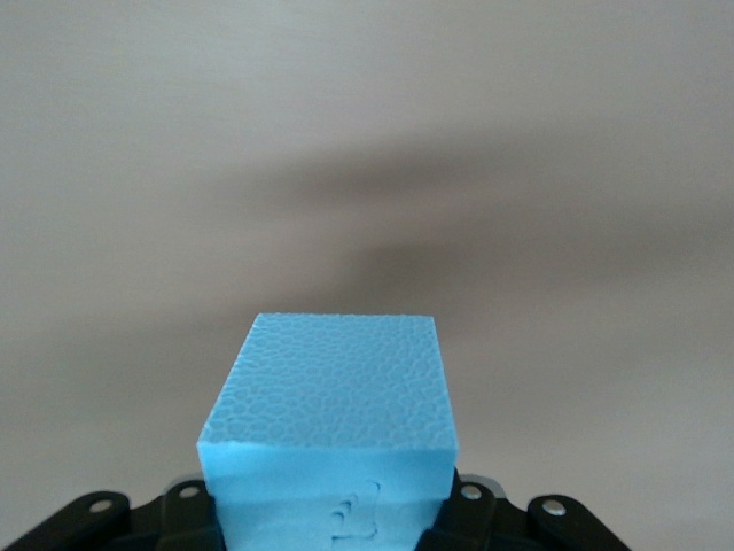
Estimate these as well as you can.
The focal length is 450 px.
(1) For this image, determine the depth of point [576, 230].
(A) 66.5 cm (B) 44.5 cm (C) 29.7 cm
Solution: C
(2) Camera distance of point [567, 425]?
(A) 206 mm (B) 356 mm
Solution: B
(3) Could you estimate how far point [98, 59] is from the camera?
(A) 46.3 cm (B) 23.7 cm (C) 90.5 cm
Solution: B
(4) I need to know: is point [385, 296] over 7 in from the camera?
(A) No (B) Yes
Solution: B
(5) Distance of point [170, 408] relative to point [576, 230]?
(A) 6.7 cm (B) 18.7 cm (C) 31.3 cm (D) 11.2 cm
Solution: C
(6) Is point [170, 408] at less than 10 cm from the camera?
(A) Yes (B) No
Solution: B
